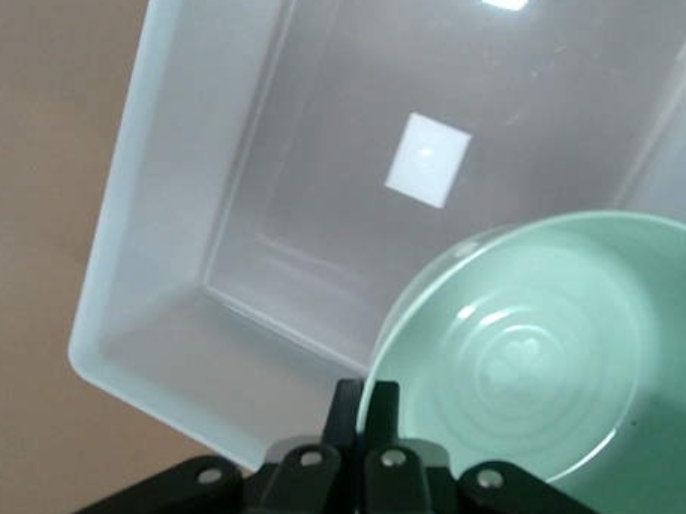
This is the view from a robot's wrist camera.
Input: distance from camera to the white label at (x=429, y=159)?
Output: 33.1 centimeters
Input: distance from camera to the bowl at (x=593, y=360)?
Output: 19.4 centimeters
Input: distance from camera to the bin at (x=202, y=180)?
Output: 33.9 centimeters
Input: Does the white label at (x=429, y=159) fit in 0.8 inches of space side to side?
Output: No
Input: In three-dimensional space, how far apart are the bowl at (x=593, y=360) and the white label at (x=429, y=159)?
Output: 16.6 centimeters
